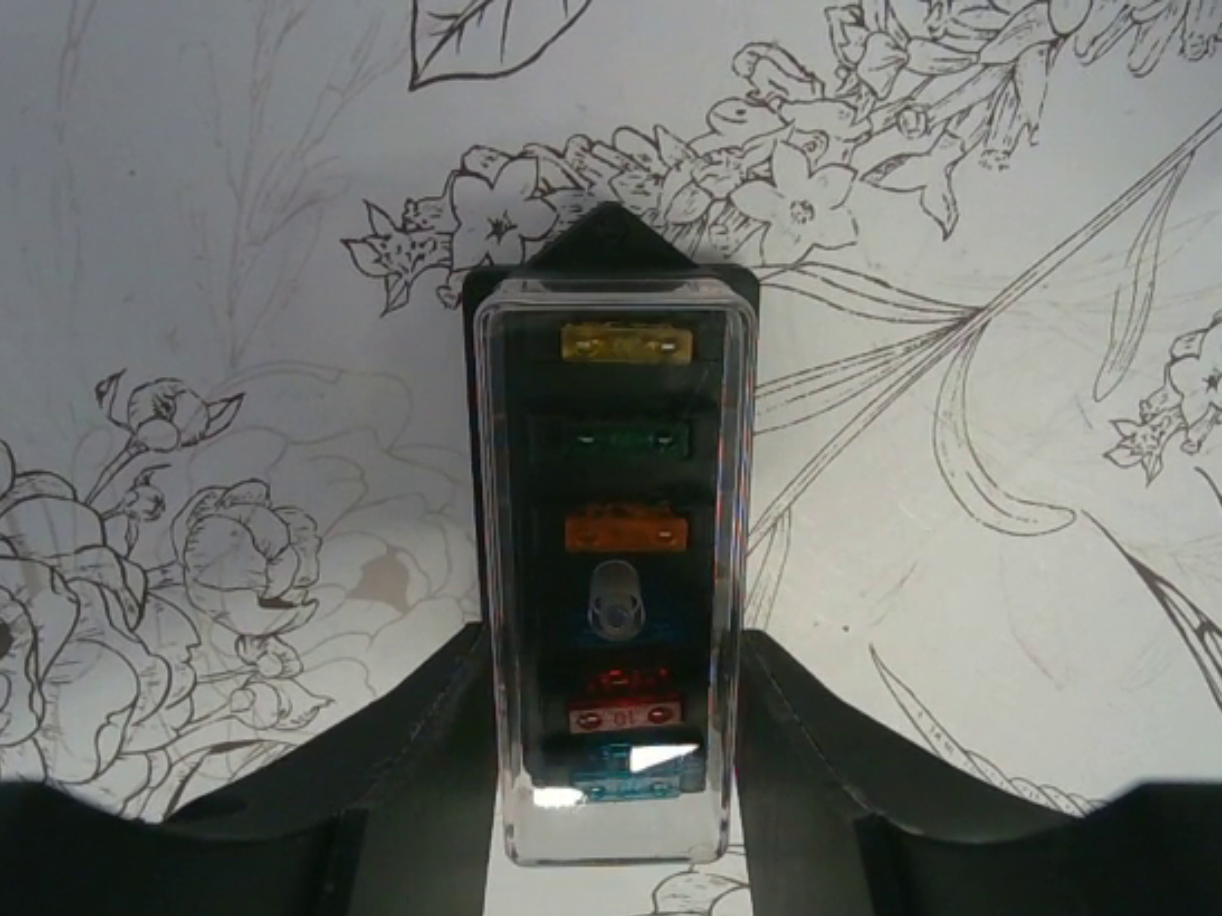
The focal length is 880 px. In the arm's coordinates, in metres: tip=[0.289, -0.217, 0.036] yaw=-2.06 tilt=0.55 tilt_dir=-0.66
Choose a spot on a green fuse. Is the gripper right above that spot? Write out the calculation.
Green fuse: at (586, 436)
Going straight down, the gripper lands at: (592, 644)
Error right in the picture: about -0.001 m
Error up in the picture: about 0.037 m
Picture right, in the arm's axes = (cos(yaw), sin(yaw)) = (cos(-2.06), sin(-2.06)) = (-0.470, -0.883)
Picture up, in the arm's axes = (-sin(yaw), cos(yaw)) = (0.883, -0.470)
Move = error right * picture right + error up * picture up = -0.001 * (-0.470, -0.883) + 0.037 * (0.883, -0.470) = (0.033, -0.017) m
Goal = tip + move = (0.289, -0.217) + (0.033, -0.017) = (0.322, -0.234) m
Length of the move = sqrt(0.033^2 + (-0.017)^2) = 0.037 m
Lined up (within 0.02 m)? 0.037 >= 0.02, so no
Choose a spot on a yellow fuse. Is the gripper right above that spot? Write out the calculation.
Yellow fuse: at (595, 345)
Going straight down, the gripper lands at: (592, 644)
Error right in the picture: about 0.000 m
Error up in the picture: about 0.051 m
Picture right, in the arm's axes = (cos(yaw), sin(yaw)) = (cos(-2.06), sin(-2.06)) = (-0.470, -0.883)
Picture up, in the arm's axes = (-sin(yaw), cos(yaw)) = (0.883, -0.470)
Move = error right * picture right + error up * picture up = 0.000 * (-0.470, -0.883) + 0.051 * (0.883, -0.470) = (0.045, -0.024) m
Goal = tip + move = (0.289, -0.217) + (0.045, -0.024) = (0.334, -0.241) m
Length of the move = sqrt(0.045^2 + (-0.024)^2) = 0.051 m
Lined up (within 0.02 m)? 0.051 >= 0.02, so no
